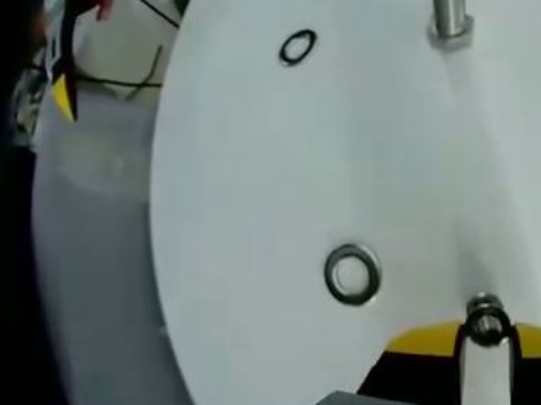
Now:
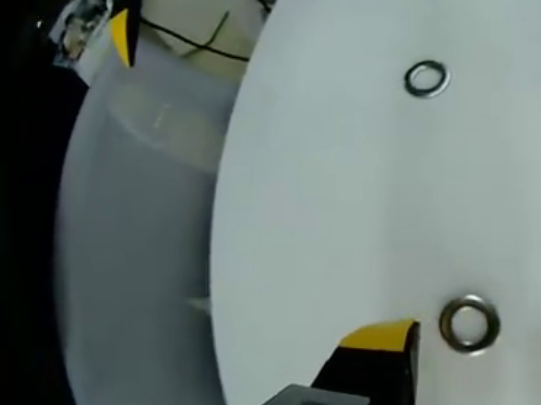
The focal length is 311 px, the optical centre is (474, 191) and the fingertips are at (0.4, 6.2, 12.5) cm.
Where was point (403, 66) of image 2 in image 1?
[280, 42]
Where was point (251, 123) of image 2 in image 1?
[171, 139]
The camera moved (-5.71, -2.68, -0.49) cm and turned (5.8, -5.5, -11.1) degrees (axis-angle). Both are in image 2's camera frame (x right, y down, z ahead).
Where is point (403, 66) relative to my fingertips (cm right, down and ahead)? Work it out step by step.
Same point in image 1: (280, 42)
Lens distortion: too large to triangulate
Depth: about 22.4 cm
Right of the camera: about -5.6 cm
Down from the camera: about -9.8 cm
From the fingertips = (right, down, depth) - fingertips = (-5.6, -9.8, 22.4) - (0.4, 6.2, 12.5) = (-6.0, -16.0, 9.9) cm
Would closing now pinch that exact spot? no
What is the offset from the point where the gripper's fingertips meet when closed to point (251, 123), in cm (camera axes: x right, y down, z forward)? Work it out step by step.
Same point in image 1: (171, 139)
Lens distortion: too large to triangulate
Depth: about 21.6 cm
Right of the camera: about -19.5 cm
Down from the camera: about -6.0 cm
From the fingertips = (right, down, depth) - fingertips = (-19.5, -6.0, 21.6) - (0.4, 6.2, 12.5) = (-19.9, -12.2, 9.1) cm
Would closing now pinch that exact spot? no
